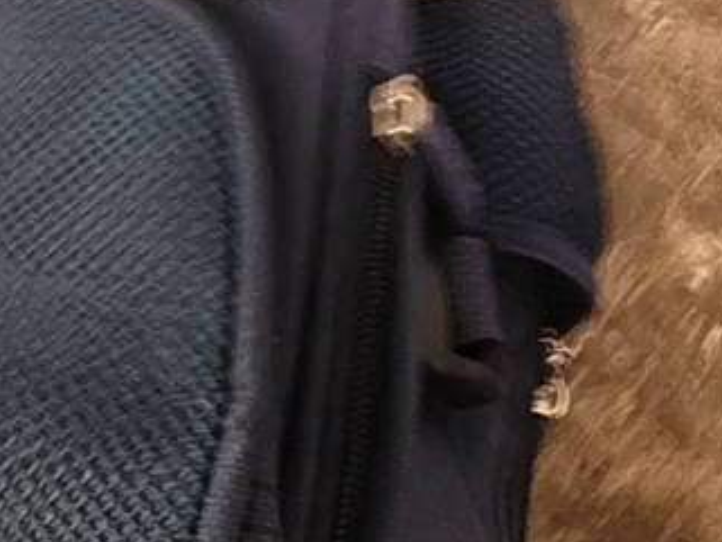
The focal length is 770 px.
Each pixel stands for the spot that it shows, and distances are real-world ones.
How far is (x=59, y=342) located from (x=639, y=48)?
0.257 metres

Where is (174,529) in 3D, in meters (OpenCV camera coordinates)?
(-0.022, 0.031, 0.086)

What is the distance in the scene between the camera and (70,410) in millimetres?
94

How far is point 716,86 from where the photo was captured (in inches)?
10.81

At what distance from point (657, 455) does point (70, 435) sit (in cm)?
18.4

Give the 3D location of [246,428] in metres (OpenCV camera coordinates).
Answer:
(-0.014, 0.020, 0.094)

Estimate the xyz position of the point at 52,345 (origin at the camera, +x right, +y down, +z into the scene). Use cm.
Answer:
(-4.2, 1.0, 9.8)

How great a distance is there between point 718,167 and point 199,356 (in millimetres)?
227

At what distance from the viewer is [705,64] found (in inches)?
10.99

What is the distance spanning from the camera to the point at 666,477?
21.7cm

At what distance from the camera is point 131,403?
95 mm

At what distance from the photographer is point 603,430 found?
223 millimetres

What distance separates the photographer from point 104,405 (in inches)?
3.71

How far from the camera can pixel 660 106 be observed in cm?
27.1

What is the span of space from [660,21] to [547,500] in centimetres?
19.4

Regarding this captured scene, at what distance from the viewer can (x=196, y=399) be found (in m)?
0.096
